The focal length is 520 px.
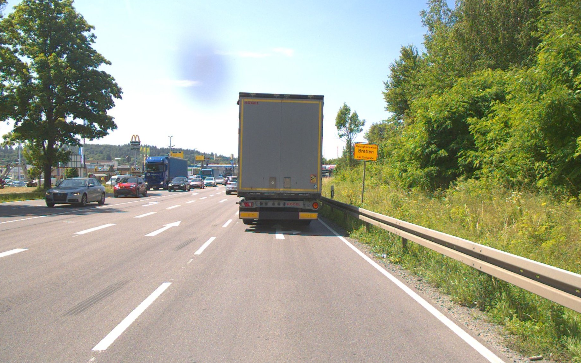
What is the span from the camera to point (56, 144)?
50.0m

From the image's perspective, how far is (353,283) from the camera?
308 inches

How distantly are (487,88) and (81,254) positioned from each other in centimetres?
1735

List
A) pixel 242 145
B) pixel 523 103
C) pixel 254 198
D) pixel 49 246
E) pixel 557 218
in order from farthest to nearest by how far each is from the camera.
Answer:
pixel 254 198, pixel 242 145, pixel 523 103, pixel 49 246, pixel 557 218

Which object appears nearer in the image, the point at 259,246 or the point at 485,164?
the point at 259,246

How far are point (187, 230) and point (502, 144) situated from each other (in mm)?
10543

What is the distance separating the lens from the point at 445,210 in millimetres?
15739

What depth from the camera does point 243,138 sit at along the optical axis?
15062 mm

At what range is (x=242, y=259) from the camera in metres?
10.1

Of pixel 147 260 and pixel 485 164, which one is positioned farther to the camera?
pixel 485 164

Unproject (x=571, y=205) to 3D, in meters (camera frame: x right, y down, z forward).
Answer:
(6.13, 0.50, 11.13)

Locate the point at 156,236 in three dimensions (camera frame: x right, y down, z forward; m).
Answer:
(-3.60, 1.39, 13.85)

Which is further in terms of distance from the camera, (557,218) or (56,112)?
(56,112)

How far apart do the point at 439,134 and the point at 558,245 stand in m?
11.8

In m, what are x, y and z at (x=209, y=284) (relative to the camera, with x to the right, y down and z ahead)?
(-1.20, 1.45, 7.61)

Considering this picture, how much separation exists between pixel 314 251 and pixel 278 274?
9.96ft

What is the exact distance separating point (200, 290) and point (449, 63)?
25594 millimetres

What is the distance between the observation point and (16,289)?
23.0 ft

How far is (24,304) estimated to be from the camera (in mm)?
6236

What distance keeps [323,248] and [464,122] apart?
35.2 feet

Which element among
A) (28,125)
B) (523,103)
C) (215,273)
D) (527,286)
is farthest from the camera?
(28,125)

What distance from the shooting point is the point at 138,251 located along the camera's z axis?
10.9 meters

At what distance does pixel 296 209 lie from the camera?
1601 centimetres
